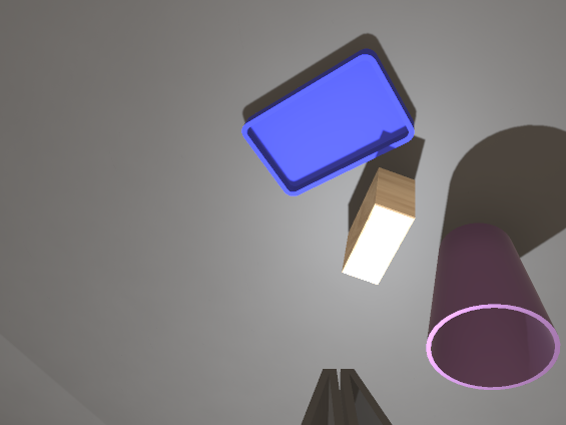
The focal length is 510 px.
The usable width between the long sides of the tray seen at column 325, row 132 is 0.059 m.
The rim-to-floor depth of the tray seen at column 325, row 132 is 0.008 m.
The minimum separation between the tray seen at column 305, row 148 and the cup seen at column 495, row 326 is 0.086 m.
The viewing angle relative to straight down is 36 degrees.
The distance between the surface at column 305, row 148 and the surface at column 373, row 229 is 0.079 m.
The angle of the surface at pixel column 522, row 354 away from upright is 7 degrees.
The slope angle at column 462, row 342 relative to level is 83 degrees.
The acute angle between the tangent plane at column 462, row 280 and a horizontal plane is 83 degrees.
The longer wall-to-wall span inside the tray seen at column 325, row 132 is 0.099 m.
